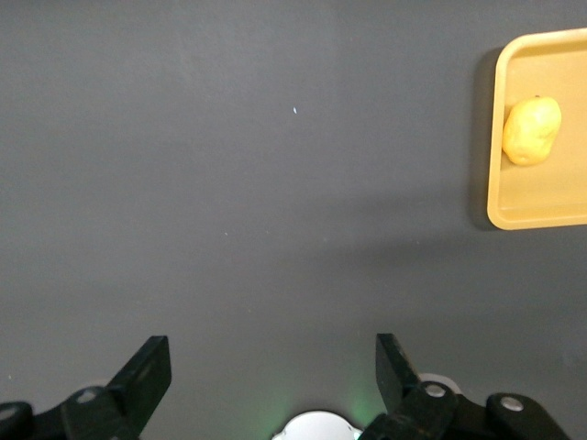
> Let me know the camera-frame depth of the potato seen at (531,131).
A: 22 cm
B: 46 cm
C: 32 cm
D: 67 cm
B
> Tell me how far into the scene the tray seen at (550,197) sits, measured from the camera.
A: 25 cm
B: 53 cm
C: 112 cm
B
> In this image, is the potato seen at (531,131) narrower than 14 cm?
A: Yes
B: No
A
